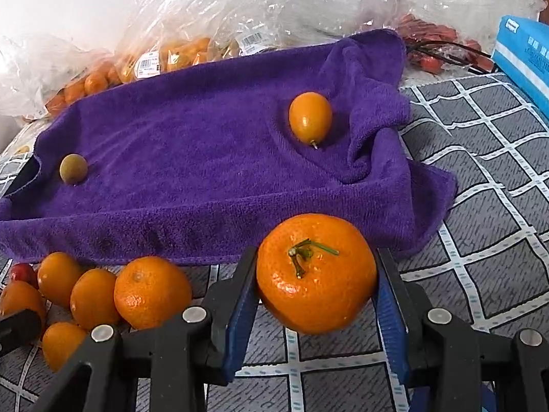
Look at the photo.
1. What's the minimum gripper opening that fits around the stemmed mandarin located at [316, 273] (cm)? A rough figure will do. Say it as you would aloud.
four centimetres
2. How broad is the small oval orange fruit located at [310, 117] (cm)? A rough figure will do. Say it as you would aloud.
three centimetres
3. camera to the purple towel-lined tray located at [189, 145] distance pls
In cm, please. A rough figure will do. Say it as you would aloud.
twenty-four centimetres
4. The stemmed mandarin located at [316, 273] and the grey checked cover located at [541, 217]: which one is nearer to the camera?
the stemmed mandarin
